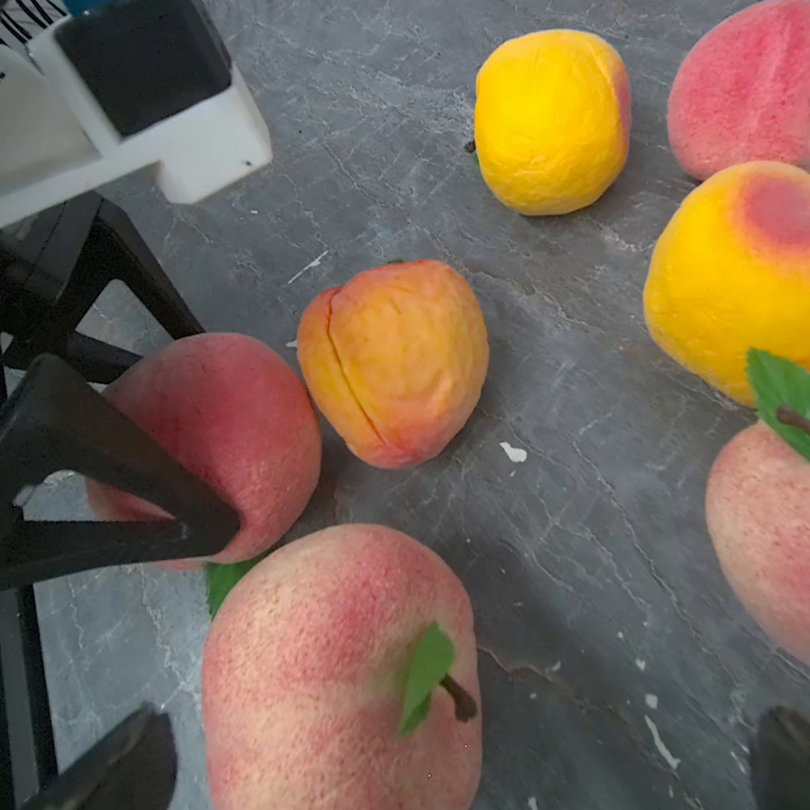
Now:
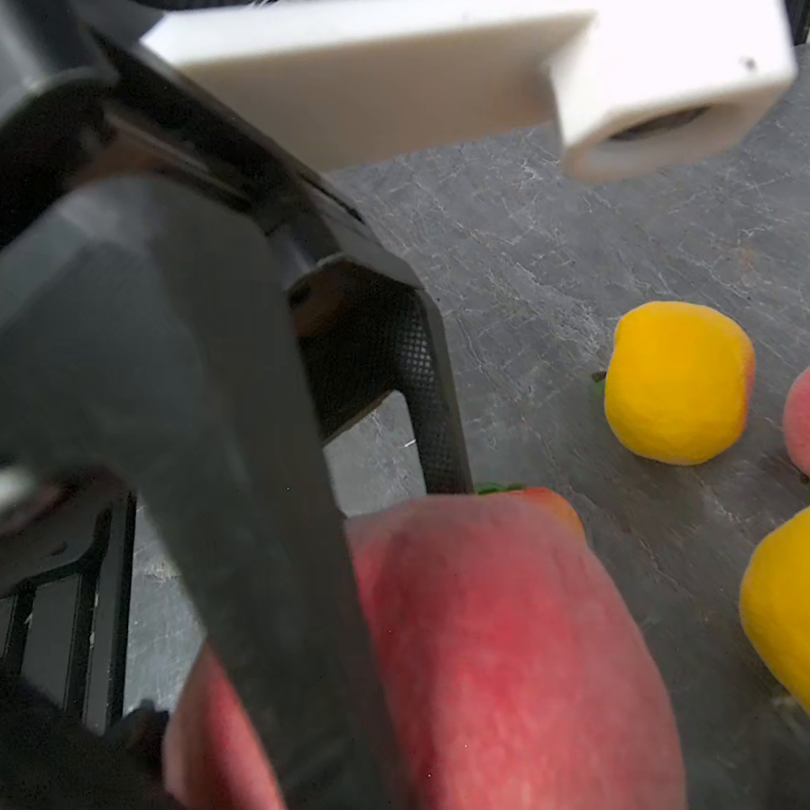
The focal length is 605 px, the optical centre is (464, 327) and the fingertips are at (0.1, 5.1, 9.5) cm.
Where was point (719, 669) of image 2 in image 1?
[638, 388]
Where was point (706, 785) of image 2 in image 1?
[638, 493]
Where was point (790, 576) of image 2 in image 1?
[680, 258]
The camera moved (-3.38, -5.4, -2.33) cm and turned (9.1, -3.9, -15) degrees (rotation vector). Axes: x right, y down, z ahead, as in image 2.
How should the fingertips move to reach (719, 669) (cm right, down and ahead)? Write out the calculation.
In image 1: (638, 388)
Lens distortion: small, but non-square pixels can throw off triangulation
Depth ≈ 25.3 cm
Right of the camera ≈ 10.7 cm
Down from the camera ≈ 13.4 cm
From the fingertips = (right, down, depth) − fingertips = (10.7, 13.4, 25.3) − (0.1, 5.1, 9.5) = (10.6, 8.3, 15.8) cm
Between the fingers? no
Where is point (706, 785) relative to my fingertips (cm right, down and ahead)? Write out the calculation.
In image 1: (638, 493)
Lens distortion: small, but non-square pixels can throw off triangulation
Depth ≈ 22.7 cm
Right of the camera ≈ 9.1 cm
Down from the camera ≈ 16.1 cm
From the fingertips = (right, down, depth) − fingertips = (9.1, 16.1, 22.7) − (0.1, 5.1, 9.5) = (9.0, 11.0, 13.2) cm
Between the fingers? no
